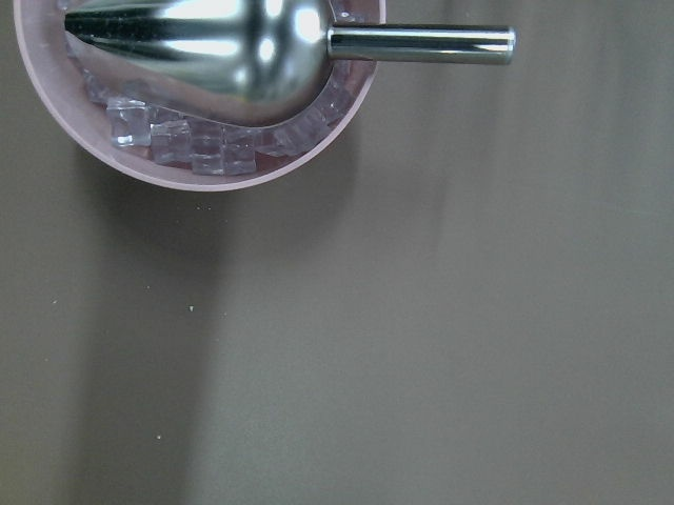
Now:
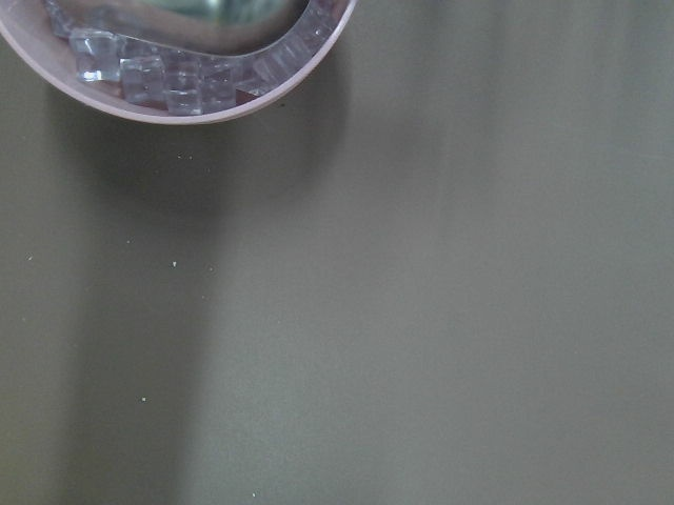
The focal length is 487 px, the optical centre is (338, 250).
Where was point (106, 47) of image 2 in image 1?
[140, 116]
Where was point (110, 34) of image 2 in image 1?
[142, 104]
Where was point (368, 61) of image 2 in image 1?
[376, 121]
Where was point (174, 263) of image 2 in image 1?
[191, 307]
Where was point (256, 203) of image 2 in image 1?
[270, 252]
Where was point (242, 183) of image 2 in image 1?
[257, 233]
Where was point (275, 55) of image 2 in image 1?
[295, 125]
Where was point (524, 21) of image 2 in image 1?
[522, 86]
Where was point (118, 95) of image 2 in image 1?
[146, 156]
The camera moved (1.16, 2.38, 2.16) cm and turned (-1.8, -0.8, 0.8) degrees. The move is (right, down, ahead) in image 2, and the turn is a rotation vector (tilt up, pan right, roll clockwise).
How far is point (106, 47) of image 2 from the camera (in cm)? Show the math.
Match in image 1: (140, 116)
Lens distortion: small
Without the rotation = (140, 116) rotated by (1.8, 0.8, -0.8) degrees = (144, 103)
Shift in y = 103 - 47 = 56 px
Pixels from centre = 103 - 250 = -147 px
Depth = (focal length × move down - pixels from centre × move ahead) / shift = (487 × 2.38 - (-147) × 2.16) / 56 = (1159.06 - (-317.52)) / 56 = 1476.58 / 56 = 26.4 cm
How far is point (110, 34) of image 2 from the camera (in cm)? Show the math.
Match in image 1: (142, 104)
Lens distortion: small
Without the rotation = (142, 104) rotated by (1.8, 0.8, -0.8) degrees = (146, 91)
Shift in y = 91 - 34 = 57 px
Pixels from centre = 91 - 250 = -159 px
Depth = (focal length × move down - pixels from centre × move ahead) / shift = (487 × 2.38 - (-159) × 2.16) / 57 = (1159.06 - (-343.44)) / 57 = 1502.5 / 57 = 26.4 cm
